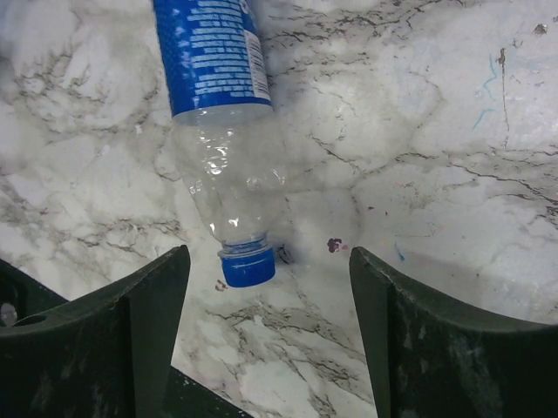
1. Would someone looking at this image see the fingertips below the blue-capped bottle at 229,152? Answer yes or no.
Yes.
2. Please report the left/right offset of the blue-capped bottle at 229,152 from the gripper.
Probably 20 millimeters to the left.
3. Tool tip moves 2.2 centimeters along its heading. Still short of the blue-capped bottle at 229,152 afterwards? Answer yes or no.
Yes.
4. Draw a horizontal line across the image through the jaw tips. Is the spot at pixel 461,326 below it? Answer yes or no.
Yes.
